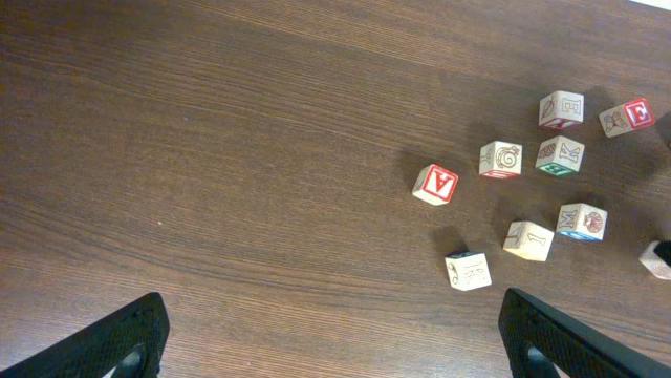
Roughly how far is the spot at pixel (483, 151) from the spot at pixel (30, 129) in the actual scene?
A) 98.2 centimetres
B) 67.4 centimetres
C) 46.3 centimetres
-> C
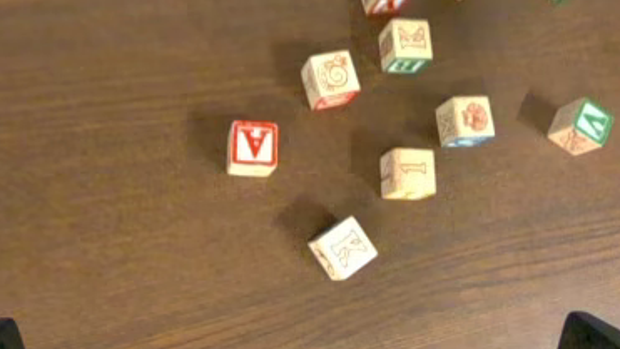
Roughly how far is the spot at pixel (579, 64) from the spot at pixel (233, 129) in the actual scene?
A) 68.0 centimetres
B) 31.5 centimetres
-> B
